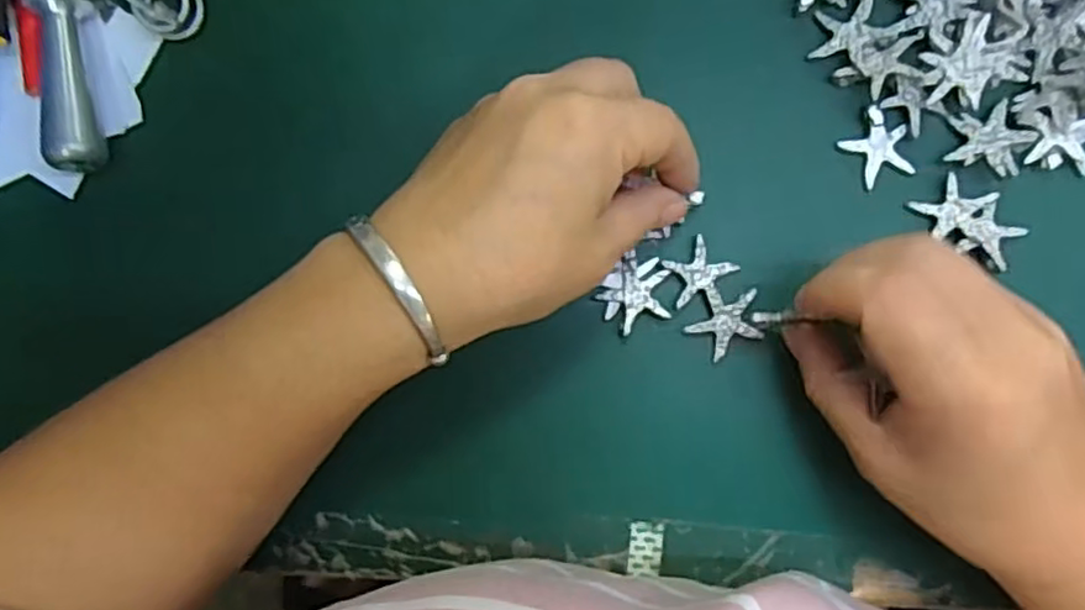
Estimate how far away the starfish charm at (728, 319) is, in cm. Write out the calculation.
Edge pixels: (683, 332), (763, 332)
True span ≈ 3.1 cm
Span in the image = 763 - 683 = 80 px
Focal length ≈ 770 px
Distance = focal length · true span / span in the image = 770 · 3.1 / 80 = 29.8 cm
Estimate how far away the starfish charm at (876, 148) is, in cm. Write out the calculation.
Edge pixels: (868, 107), (913, 174)
True span ≈ 3.1 cm
Span in the image = √((913 - 868)² + (174 - 107)²) = 81 px
Distance = focal length · true span / span in the image = 770 · 3.1 / 81 = 29.5 cm
